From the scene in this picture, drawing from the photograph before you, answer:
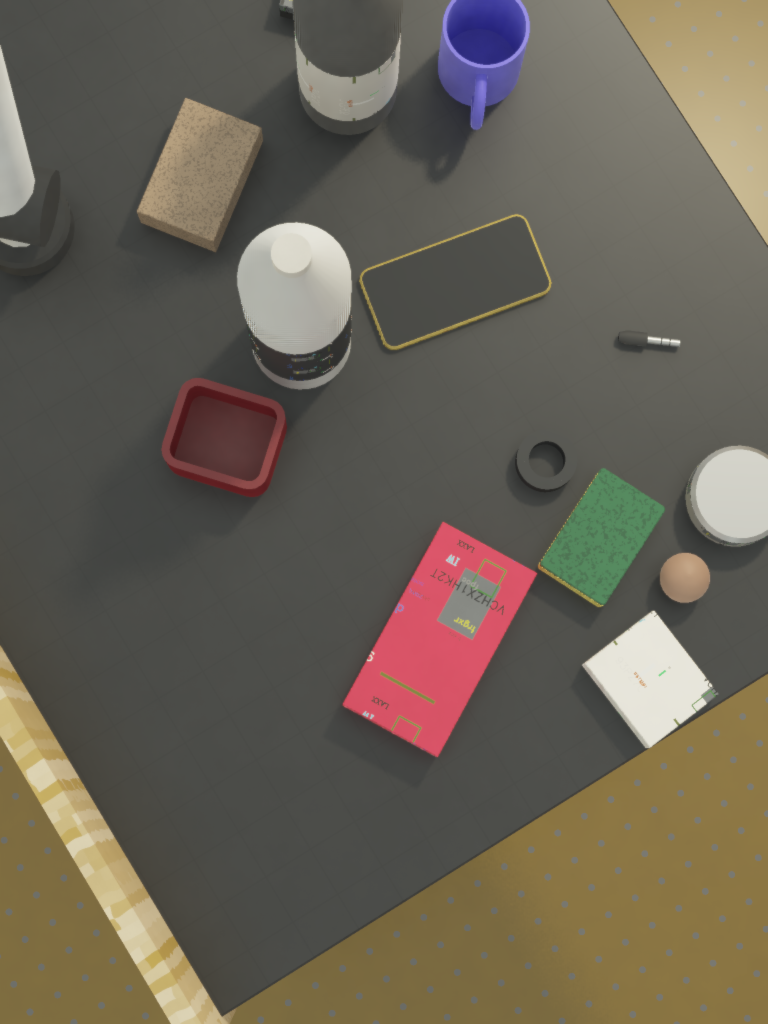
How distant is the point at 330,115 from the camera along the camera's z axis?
5.903 ft

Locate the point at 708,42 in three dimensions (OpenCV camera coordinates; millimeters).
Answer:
(438, -633, 2785)

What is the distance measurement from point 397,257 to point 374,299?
4.3cm

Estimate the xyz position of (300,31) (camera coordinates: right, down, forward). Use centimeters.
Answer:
(-6.7, -38.3, 164.7)

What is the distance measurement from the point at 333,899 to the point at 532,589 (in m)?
0.317

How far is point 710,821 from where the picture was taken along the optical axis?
2656mm

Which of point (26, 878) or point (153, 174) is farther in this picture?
point (26, 878)

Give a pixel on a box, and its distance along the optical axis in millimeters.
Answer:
(650, 679), 1763 millimeters

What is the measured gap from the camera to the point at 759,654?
179.4 cm

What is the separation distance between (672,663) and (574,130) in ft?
1.591

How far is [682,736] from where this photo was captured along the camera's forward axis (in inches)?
105.09

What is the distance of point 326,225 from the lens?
1.835 m

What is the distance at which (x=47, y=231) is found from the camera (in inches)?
68.69

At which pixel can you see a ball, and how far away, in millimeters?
(684,577), 1759 millimeters

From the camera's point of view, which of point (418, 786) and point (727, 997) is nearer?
point (418, 786)

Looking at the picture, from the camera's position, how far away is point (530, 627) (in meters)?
1.794

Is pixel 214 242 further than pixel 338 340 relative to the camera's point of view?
Yes

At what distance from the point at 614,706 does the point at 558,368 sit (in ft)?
0.987

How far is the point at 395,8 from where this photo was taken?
5.293ft
